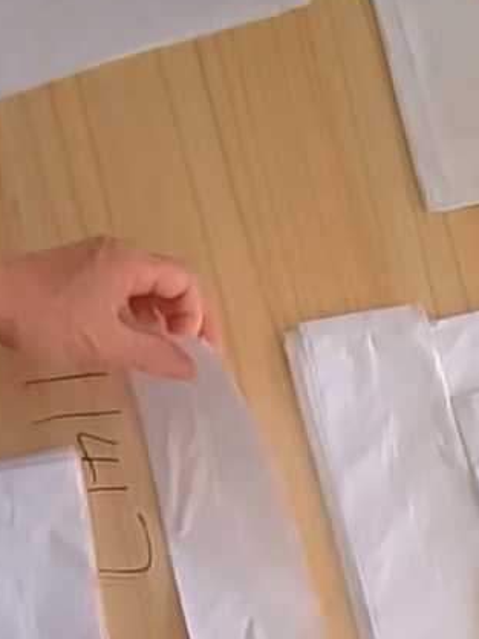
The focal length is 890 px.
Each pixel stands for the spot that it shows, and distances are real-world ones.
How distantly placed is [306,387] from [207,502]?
0.089 m

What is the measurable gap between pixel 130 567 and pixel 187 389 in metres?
0.108

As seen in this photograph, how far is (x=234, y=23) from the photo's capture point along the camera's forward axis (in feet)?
1.893

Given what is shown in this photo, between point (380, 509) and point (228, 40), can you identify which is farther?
point (228, 40)

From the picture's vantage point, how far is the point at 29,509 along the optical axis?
49.2 centimetres

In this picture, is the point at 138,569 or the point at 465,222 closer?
the point at 138,569

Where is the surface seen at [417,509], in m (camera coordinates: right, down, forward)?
(0.102, 0.109, 0.517)

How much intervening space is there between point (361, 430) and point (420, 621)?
4.30 inches

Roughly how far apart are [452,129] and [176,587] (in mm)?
330

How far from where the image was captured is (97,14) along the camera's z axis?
56.5 cm

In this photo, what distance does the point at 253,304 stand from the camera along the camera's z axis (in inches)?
21.30

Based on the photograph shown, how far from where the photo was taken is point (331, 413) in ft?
1.718

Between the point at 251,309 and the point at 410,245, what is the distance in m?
0.109

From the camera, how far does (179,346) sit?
45.8cm

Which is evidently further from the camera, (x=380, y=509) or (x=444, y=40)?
(x=444, y=40)

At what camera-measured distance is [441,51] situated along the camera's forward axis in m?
0.577

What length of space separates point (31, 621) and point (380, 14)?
1.410 feet

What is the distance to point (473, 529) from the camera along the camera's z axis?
0.514 meters

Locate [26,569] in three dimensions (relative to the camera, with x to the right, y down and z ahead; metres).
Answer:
(-0.116, 0.135, 0.483)

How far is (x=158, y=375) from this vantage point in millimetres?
466

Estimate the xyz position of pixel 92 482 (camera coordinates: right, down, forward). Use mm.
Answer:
(-84, 92, 506)
